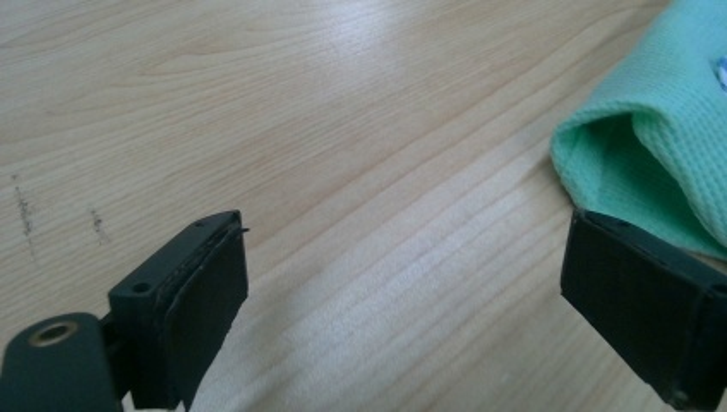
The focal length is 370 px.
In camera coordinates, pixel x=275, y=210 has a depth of 5 in.
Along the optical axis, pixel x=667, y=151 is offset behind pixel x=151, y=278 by 2 in.
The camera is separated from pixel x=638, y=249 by 3 in.
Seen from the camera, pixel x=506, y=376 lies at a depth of 4 in.
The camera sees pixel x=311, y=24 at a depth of 7 in.
